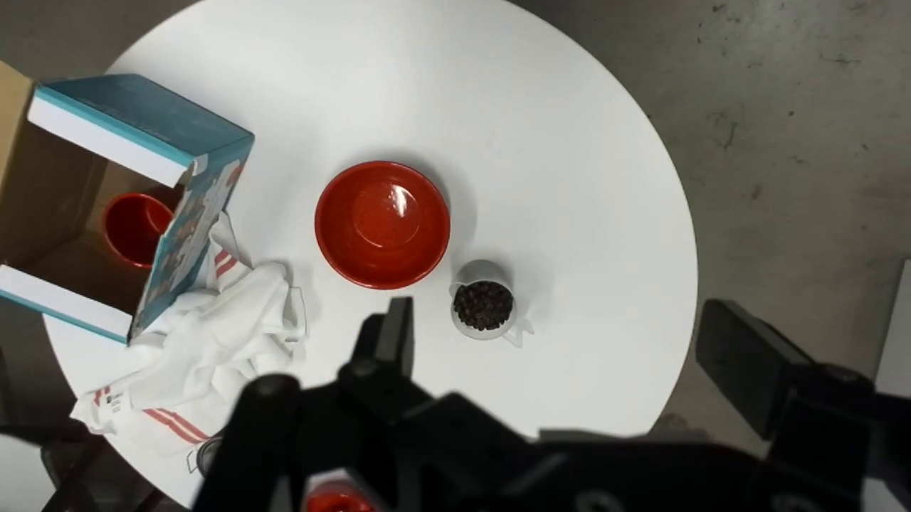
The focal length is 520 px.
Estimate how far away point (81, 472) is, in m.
1.30
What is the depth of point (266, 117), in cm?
63.4
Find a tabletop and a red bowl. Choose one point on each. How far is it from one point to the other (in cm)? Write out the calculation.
Tabletop: at (591, 213), depth ≈ 68.5 cm
Red bowl: at (381, 226), depth ≈ 68.2 cm
Gap across the image ≈ 27.5 cm
Depth gap = 68.5 − 68.2 = 0.3 cm
Distance = √(gap across the image² + depth gap²) = √(27.5² + 0.3²) = 27.5 cm
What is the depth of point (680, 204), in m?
0.69
